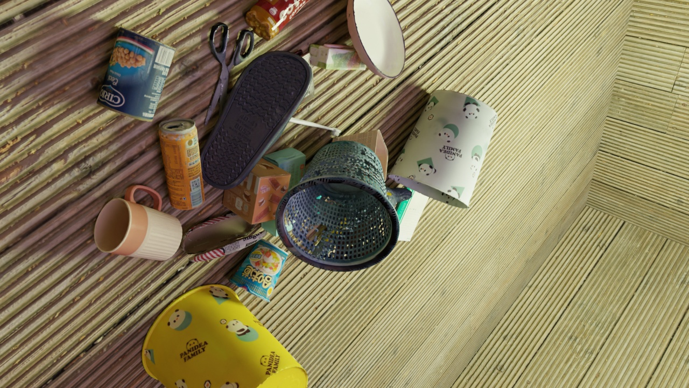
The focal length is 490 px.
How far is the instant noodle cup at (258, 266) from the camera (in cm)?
104.1
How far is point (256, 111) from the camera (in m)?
0.82
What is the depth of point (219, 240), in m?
0.90
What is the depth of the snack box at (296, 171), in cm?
101.7
